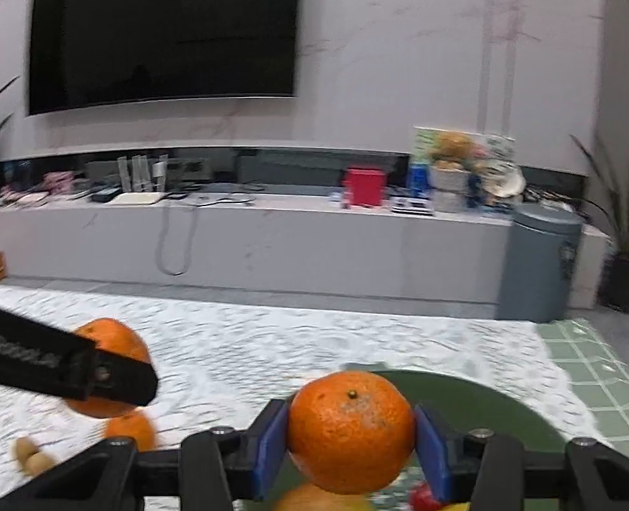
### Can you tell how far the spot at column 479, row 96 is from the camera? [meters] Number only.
1.68

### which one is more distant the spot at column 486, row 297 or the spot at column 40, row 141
spot at column 40, row 141

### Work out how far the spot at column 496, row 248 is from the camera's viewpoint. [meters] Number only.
1.58

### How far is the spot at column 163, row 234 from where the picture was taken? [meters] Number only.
1.68

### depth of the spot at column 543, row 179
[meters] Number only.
1.76

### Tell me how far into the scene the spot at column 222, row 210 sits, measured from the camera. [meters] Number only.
1.64

